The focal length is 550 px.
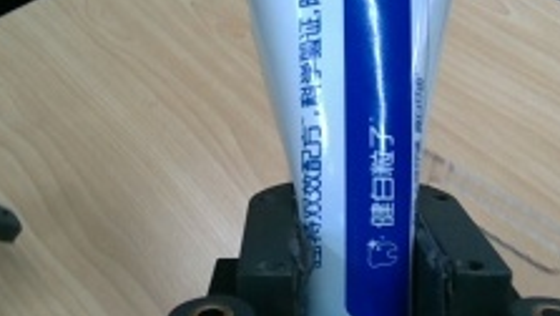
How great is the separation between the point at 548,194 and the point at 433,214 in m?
0.257

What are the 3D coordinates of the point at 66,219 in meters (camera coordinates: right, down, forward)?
(-0.129, 0.038, 0.334)

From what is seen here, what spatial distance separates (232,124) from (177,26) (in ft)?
0.388

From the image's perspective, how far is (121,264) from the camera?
12.20 inches

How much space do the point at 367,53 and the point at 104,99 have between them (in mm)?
345

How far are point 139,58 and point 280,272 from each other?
372mm

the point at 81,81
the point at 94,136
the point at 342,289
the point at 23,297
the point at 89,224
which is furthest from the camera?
the point at 81,81

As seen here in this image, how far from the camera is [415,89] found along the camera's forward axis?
8.3 centimetres

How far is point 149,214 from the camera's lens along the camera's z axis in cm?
33.0

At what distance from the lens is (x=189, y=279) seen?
299 millimetres

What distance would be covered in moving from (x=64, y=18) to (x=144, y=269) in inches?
10.05

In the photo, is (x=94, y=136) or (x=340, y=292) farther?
(x=94, y=136)

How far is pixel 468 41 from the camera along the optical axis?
0.399m

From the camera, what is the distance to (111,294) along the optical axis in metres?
0.298

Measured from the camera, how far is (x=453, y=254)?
77 millimetres

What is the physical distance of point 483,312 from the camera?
7.3 centimetres

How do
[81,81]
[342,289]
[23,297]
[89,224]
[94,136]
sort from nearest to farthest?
[342,289], [23,297], [89,224], [94,136], [81,81]

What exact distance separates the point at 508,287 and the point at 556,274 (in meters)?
0.124

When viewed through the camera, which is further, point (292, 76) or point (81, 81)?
point (81, 81)

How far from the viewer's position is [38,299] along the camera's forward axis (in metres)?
0.301

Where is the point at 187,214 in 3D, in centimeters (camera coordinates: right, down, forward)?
(-5.5, 3.4, 32.7)

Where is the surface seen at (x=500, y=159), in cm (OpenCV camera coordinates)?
(13.6, 0.1, 33.0)

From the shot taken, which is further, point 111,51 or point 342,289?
point 111,51
